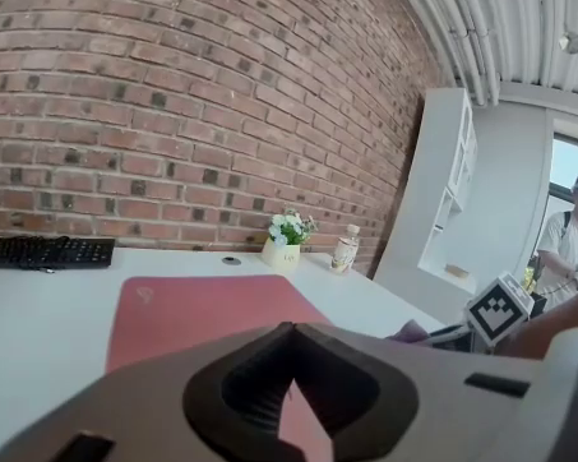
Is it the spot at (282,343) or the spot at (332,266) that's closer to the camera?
spot at (282,343)
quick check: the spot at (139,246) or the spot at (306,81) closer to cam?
spot at (139,246)
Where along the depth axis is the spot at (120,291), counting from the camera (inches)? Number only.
11.6
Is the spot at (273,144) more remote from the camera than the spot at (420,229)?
No.
